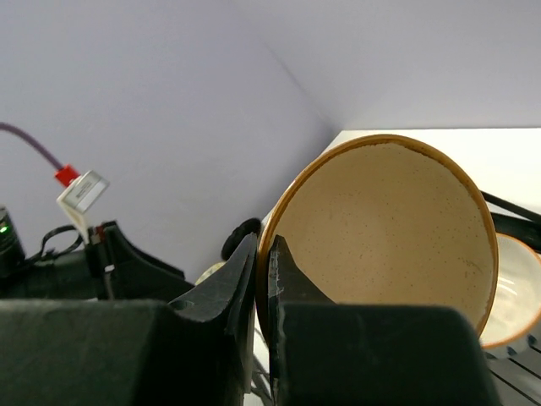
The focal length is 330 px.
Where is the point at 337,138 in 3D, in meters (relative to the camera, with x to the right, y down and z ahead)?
(0.153, -0.159, 0.842)

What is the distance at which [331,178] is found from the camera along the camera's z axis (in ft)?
0.465

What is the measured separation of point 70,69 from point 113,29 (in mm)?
119

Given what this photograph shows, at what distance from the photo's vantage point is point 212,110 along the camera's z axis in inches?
30.52

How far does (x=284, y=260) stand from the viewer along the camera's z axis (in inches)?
4.28

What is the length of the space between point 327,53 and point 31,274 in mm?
585

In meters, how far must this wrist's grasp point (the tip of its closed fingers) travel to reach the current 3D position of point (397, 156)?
0.070

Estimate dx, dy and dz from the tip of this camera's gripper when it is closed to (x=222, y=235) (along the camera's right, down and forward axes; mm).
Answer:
(-132, 68, 687)

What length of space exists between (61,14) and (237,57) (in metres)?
0.351

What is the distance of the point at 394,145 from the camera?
5.64 inches

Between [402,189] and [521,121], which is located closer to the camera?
[402,189]

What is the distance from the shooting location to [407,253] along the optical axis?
0.510ft

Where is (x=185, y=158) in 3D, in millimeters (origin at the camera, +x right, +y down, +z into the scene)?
(-213, -99, 770)

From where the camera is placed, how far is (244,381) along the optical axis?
0.081 m

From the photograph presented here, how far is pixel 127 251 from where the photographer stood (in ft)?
1.105

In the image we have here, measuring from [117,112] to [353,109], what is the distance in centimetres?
50.9

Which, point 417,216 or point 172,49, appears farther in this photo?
point 172,49

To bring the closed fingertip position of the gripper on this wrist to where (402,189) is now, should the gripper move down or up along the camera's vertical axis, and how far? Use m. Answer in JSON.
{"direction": "up", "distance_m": 0.024}

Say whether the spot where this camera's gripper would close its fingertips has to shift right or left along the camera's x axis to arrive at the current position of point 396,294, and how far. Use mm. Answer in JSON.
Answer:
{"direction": "right", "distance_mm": 60}

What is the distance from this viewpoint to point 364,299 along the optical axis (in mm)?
151

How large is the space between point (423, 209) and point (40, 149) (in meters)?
0.727

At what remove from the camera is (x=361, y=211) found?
0.495ft

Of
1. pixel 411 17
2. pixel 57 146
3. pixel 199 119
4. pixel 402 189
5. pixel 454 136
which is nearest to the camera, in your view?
pixel 402 189

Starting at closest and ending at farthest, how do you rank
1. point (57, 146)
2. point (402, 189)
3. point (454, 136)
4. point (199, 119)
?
1. point (402, 189)
2. point (454, 136)
3. point (57, 146)
4. point (199, 119)

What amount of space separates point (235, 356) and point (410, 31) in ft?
1.697

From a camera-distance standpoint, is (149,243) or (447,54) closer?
(447,54)

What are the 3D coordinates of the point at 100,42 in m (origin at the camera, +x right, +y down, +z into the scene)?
(-0.356, -0.318, 0.659)
